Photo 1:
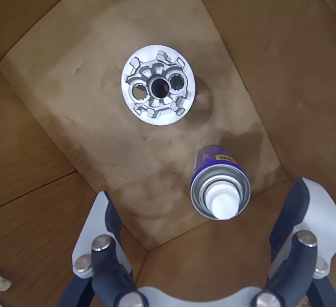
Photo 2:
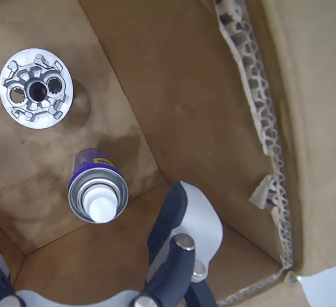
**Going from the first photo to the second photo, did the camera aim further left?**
no

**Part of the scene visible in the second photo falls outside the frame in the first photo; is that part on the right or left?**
right

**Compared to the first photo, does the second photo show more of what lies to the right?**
yes

